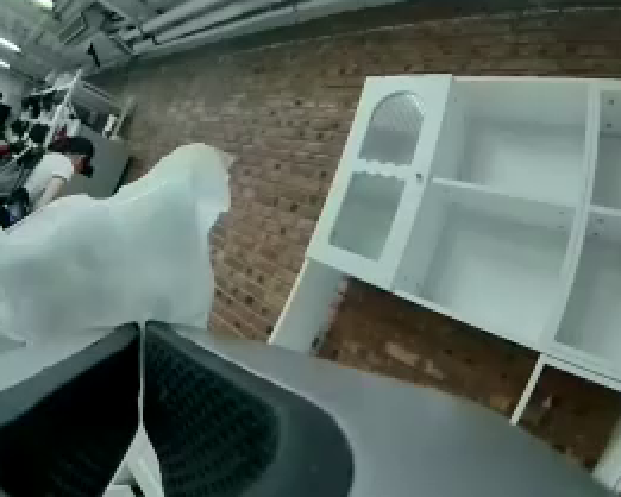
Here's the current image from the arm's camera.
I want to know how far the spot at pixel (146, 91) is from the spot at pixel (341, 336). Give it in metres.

2.71

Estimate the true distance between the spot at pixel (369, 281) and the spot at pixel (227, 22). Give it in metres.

1.92

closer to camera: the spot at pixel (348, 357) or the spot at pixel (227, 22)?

spot at pixel (348, 357)

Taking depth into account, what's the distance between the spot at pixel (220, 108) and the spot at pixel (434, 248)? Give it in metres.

1.58

